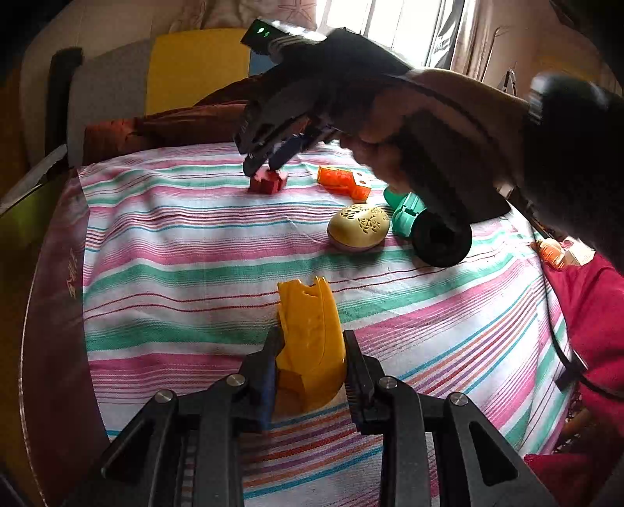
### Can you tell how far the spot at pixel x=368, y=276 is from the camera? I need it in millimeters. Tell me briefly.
Estimated at 176mm.

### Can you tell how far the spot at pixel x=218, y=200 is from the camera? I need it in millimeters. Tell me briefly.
Estimated at 211mm.

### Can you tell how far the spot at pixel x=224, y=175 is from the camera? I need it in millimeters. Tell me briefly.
Estimated at 250mm.

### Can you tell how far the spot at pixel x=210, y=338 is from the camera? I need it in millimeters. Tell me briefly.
Estimated at 115mm.

